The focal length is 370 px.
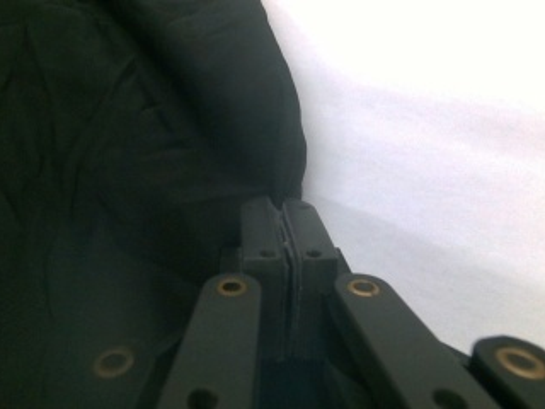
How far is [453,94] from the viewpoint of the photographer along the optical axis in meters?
0.14

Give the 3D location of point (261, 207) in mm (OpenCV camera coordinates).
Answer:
(-3, 1, 101)

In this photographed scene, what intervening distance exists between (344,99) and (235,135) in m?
0.05

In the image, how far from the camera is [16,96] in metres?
0.16

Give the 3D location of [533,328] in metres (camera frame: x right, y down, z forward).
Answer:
(0.072, 0.034, 0.109)

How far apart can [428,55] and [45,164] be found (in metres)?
0.17

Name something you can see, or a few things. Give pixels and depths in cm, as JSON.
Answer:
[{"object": "garment", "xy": [53, 171], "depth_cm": 15.1}]

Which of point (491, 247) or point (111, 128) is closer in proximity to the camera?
point (491, 247)

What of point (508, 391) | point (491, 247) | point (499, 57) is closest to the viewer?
point (508, 391)

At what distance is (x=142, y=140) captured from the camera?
146 millimetres

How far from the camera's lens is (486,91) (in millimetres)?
143

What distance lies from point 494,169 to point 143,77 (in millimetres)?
139

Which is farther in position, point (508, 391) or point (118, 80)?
point (118, 80)

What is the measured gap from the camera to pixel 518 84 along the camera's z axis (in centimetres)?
14.3

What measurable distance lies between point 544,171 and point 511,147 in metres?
0.01

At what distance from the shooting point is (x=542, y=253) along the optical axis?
11.7 cm

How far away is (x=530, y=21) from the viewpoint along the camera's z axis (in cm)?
15.3

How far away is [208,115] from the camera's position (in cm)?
13.8
